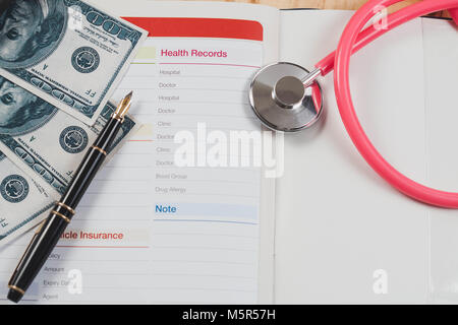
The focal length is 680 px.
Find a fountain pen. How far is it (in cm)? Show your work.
Location: (64, 206)
Endpoints: (11, 300), (131, 92)
Span in pixels = √((131 − 11)² + (300 − 92)²) = 240 px
Real span ≈ 13.0 cm
Depth = focal length × real span / span in pixels = 680 × 13.0 / 240 = 36.8 cm
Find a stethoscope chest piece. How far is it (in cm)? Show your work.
Location: (285, 98)
Endpoints: (255, 75), (317, 120)
Span in pixels = √((317 − 255)² + (120 − 75)²) = 77 px
Real span ≈ 4.4 cm
Depth = focal length × real span / span in pixels = 680 × 4.4 / 77 = 38.9 cm
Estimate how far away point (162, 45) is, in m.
0.403
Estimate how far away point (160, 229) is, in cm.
38.1
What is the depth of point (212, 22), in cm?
40.4
